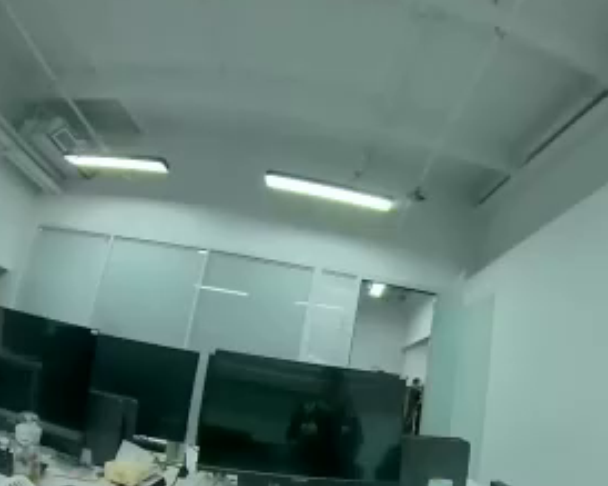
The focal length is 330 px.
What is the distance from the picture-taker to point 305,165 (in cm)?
498.0

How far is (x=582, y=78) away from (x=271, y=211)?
3853 millimetres

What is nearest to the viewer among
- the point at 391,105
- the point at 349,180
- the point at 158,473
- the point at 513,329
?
the point at 158,473

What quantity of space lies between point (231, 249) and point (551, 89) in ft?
13.218

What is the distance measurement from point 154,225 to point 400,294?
345.3 cm

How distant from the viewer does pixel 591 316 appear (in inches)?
63.53

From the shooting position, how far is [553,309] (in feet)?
6.663

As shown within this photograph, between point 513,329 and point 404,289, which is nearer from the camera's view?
point 513,329

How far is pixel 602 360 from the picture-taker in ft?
4.559

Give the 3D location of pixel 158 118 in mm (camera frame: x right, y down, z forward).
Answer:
(-2005, -1711, 4873)

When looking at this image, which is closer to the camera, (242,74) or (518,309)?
(518,309)

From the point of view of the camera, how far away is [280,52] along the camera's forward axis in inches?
138.62

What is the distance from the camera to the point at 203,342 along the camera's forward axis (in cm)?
414.0

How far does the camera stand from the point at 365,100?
12.533 ft

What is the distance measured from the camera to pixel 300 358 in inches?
156.68

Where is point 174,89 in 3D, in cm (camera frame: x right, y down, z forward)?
(-148.7, -171.2, 396.5)

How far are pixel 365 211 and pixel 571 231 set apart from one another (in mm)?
2897

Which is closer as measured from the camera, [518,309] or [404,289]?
[518,309]

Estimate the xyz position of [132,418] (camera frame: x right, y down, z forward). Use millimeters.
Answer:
(-742, 643, 1275)

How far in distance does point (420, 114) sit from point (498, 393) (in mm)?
3136

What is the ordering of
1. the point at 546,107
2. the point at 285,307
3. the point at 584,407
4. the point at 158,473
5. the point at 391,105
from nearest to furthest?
the point at 158,473 → the point at 584,407 → the point at 546,107 → the point at 391,105 → the point at 285,307

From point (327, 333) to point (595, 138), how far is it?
12.050 ft

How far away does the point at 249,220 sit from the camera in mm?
4692
